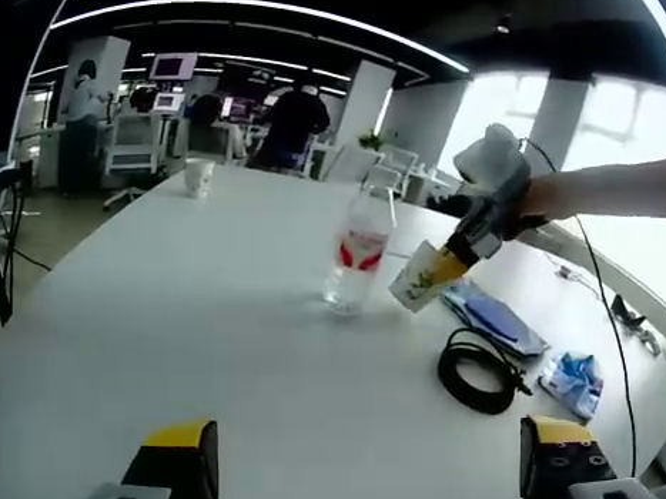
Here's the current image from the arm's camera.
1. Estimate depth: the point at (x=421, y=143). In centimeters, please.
It's about 502.4 centimeters away.
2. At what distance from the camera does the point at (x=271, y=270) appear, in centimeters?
I'd say 41.6 centimeters.
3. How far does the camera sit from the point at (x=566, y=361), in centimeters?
About 35.8 centimeters.
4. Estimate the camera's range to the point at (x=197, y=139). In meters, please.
2.172 meters, roughly.
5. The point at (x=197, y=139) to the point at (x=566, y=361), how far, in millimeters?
Around 2588 millimeters.
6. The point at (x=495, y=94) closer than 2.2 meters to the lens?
No
